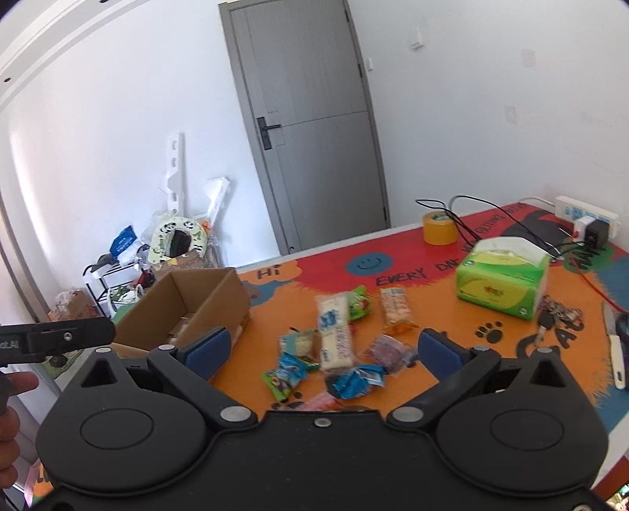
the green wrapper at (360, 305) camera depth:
445 mm
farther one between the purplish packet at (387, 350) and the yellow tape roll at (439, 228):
the yellow tape roll
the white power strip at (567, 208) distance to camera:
519 mm
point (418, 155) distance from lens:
1431 mm
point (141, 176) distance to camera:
1779 mm
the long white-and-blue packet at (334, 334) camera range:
371 mm
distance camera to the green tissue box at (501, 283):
352 mm
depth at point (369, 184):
2112 mm
